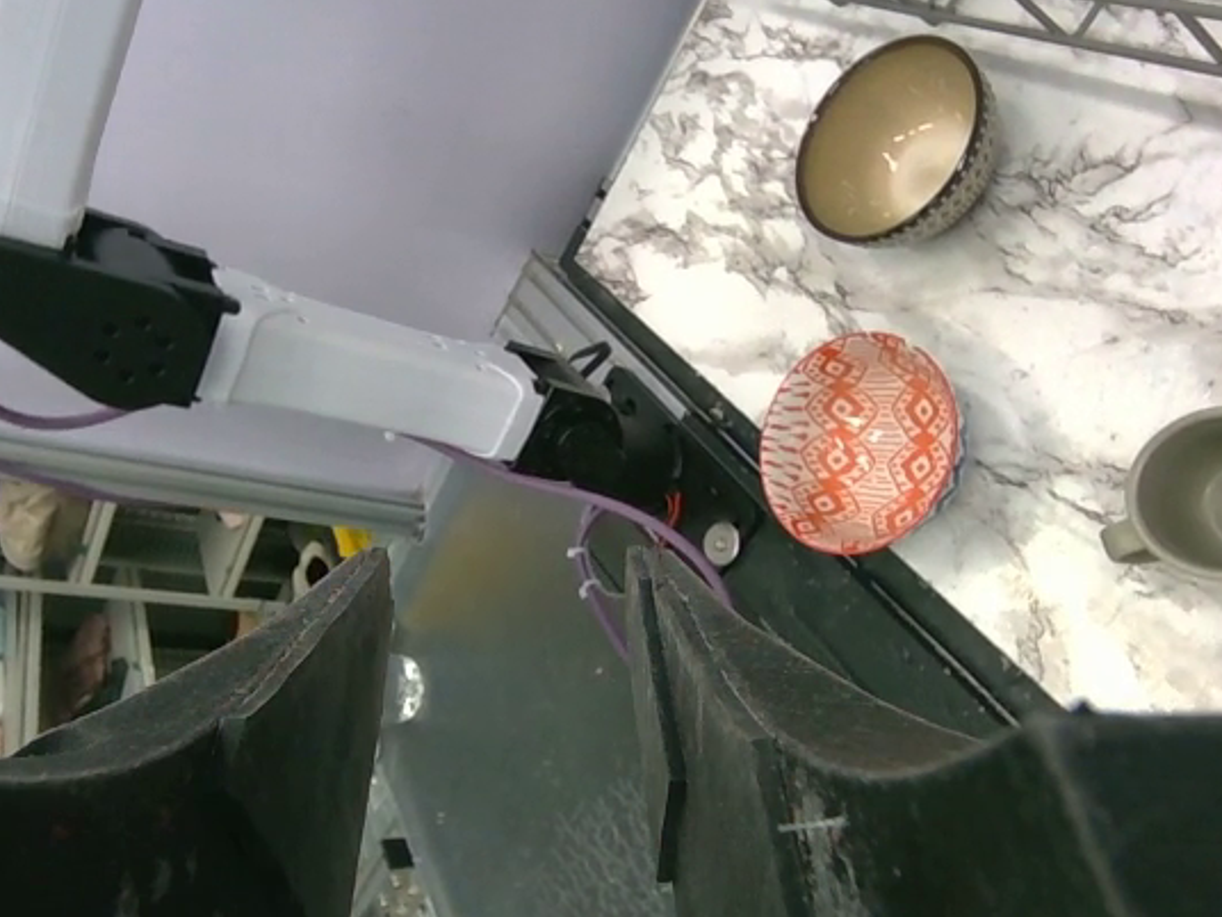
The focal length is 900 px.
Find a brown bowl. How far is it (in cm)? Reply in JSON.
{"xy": [901, 138], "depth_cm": 51.5}
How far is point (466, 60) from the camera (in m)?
0.715
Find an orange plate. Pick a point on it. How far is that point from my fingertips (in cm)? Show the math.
Where the fingertips would meet: at (512, 571), depth ≈ 14.9 cm
Orange plate: at (862, 429), depth ≈ 50.9 cm
Ahead = object depth − fingertip depth = 50.9 − 14.9 = 36.0 cm
Right of the fingertips ≈ 18.6 cm
Down from the fingertips ≈ -3.3 cm
Distance = √(ahead² + right² + down²) = √(36.0² + 18.6² + (-3.3)²) = 40.7 cm
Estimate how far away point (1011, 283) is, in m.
0.466
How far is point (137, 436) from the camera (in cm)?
78.2
